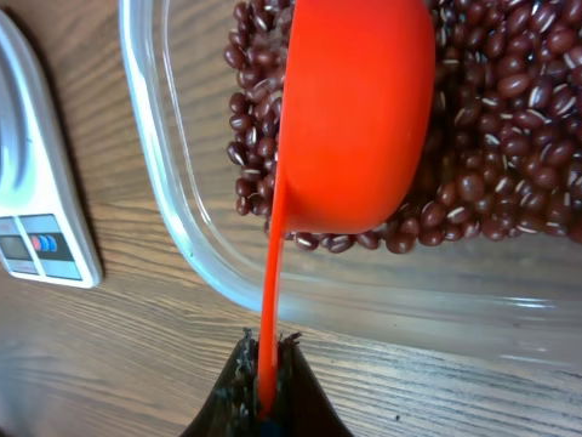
Along where the gripper points, the separation between its tips and the bright orange plastic scoop at <359, 72> is 2.2 cm.
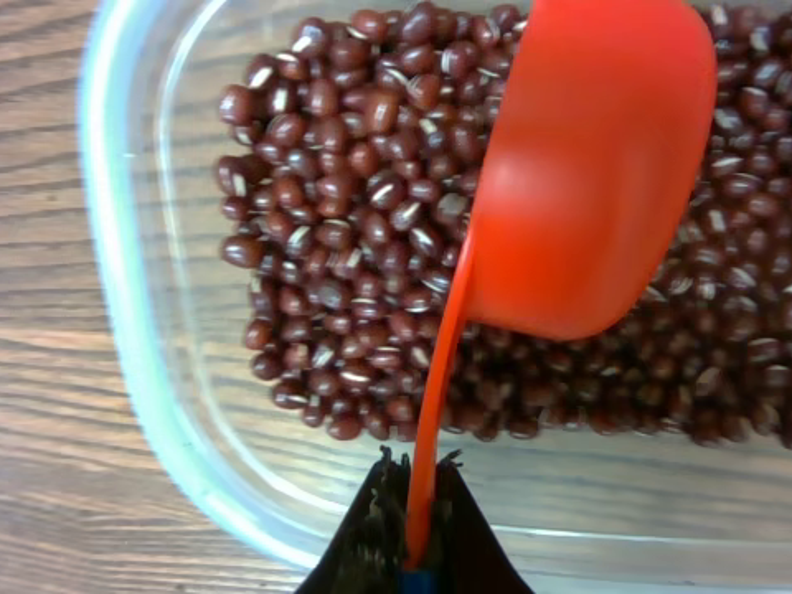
Along where the gripper points, the separation between its tips and the bowl at <631, 510> is 5.1 cm.
